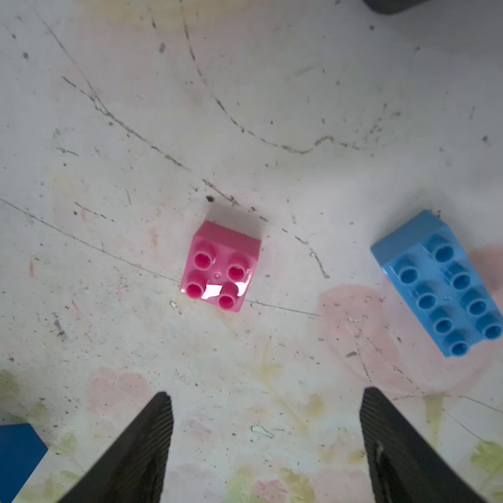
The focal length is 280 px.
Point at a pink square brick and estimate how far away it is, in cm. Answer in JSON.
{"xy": [220, 266], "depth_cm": 13.4}
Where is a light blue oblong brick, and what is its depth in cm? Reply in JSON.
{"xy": [440, 283], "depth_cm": 12.9}
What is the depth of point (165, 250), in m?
0.155
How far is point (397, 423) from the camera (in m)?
0.076
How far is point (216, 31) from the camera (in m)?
0.113
